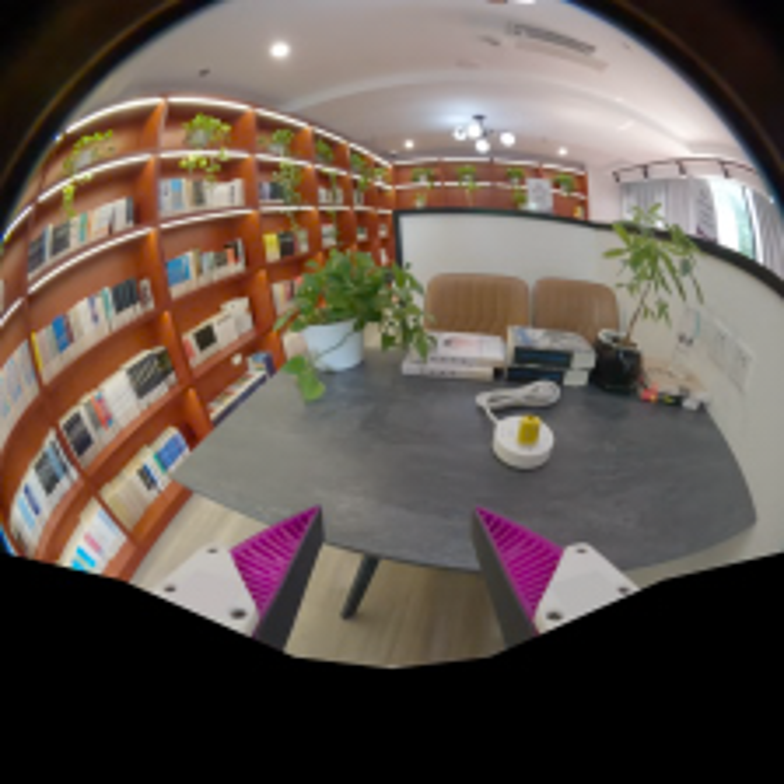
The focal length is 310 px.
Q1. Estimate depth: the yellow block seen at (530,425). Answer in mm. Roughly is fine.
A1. About 414 mm.

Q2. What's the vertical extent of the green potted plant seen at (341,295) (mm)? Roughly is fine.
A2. About 274 mm.

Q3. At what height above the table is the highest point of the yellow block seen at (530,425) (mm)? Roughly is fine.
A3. About 73 mm.

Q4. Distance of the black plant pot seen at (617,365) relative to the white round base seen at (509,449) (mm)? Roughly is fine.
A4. About 380 mm.

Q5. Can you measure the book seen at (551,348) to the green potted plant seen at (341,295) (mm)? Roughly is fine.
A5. About 469 mm.

